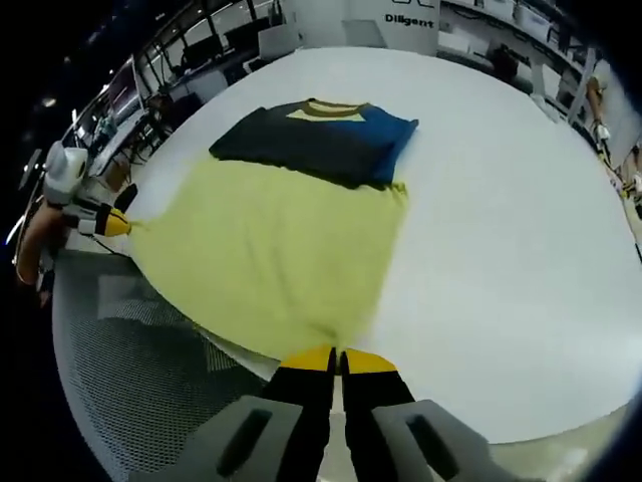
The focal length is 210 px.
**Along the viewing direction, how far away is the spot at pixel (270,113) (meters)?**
0.344 meters

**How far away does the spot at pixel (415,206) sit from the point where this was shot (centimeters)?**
22.2 centimeters

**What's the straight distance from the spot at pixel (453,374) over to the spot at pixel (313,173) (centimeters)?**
27.5 centimeters

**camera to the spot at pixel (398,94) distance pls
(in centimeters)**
35.2 centimeters

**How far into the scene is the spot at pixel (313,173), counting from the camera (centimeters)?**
25.8 centimeters

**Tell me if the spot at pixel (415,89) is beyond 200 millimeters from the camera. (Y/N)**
Y

